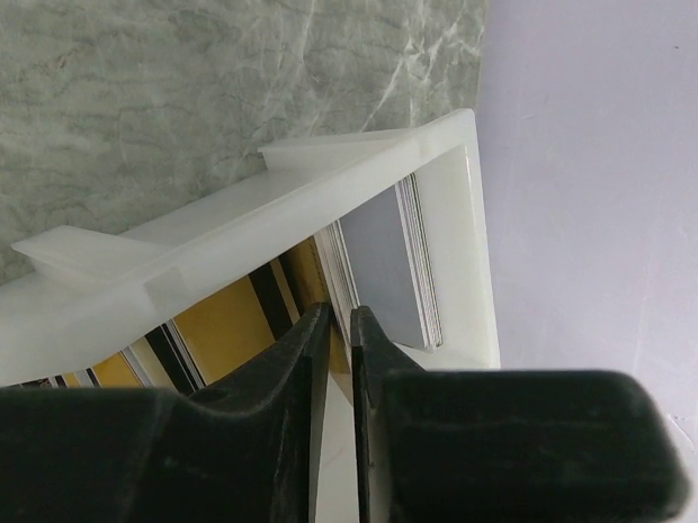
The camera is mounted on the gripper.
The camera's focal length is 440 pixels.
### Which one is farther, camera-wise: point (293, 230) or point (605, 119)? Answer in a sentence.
That would be point (605, 119).

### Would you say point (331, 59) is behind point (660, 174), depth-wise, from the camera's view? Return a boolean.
False

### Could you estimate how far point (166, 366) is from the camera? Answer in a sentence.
The depth is 13.9 centimetres.

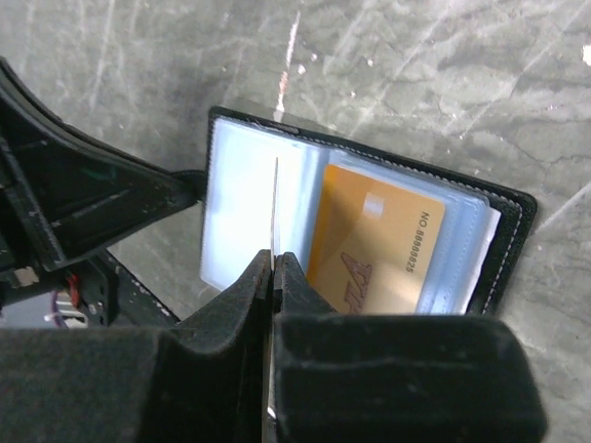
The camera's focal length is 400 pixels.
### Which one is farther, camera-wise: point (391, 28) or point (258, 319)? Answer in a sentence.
That would be point (391, 28).

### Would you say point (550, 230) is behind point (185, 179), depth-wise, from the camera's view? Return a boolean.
False

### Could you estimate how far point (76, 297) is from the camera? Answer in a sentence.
The depth is 39.1 centimetres.

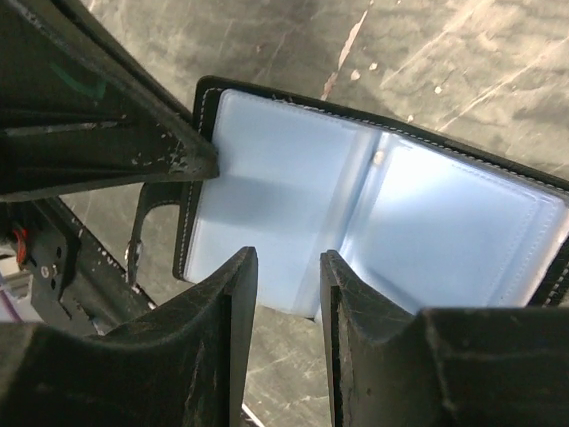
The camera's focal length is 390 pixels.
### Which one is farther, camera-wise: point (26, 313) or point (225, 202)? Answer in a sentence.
That would be point (26, 313).

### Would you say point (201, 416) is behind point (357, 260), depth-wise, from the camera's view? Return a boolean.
False

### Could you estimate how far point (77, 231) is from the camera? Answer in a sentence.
The depth is 31.7 centimetres.

